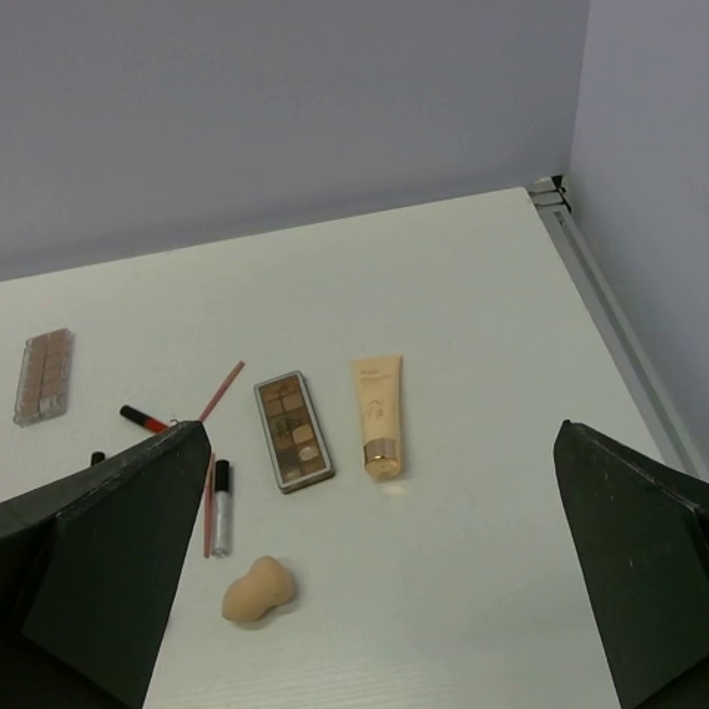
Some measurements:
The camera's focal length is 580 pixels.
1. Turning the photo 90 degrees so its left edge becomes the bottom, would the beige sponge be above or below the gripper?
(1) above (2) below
(2)
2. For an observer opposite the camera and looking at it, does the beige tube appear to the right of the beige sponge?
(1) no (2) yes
(1)
